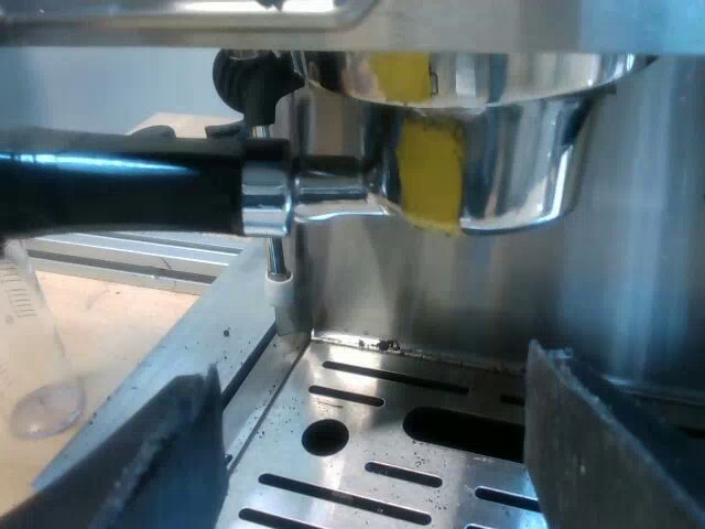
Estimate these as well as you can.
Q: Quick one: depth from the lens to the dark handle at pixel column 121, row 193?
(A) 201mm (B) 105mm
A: (A)
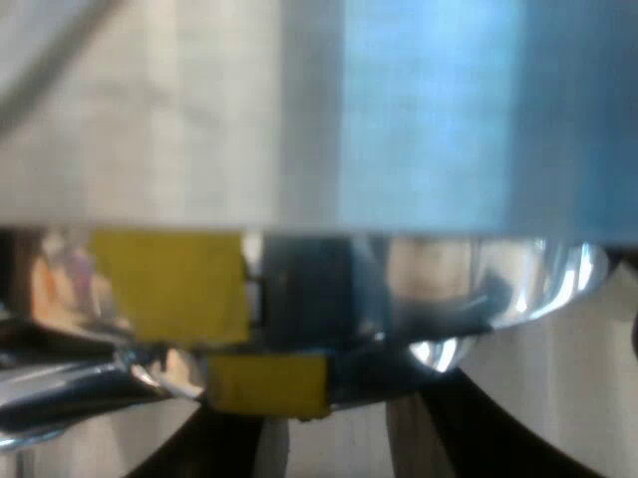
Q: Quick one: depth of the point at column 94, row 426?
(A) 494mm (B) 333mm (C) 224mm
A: (B)
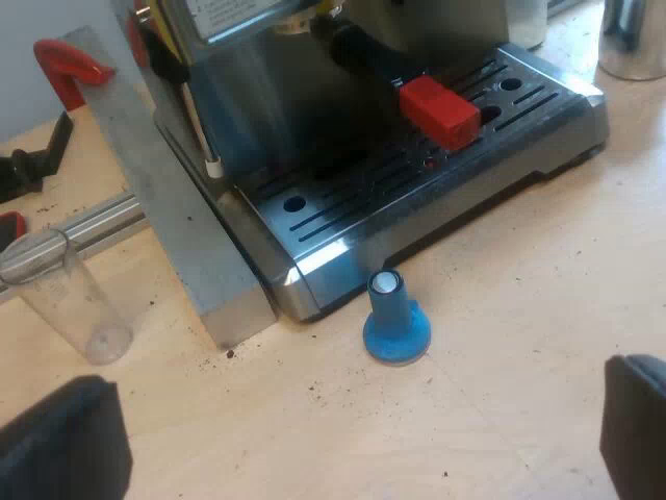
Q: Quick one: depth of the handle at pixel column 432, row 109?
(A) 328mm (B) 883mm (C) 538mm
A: (A)
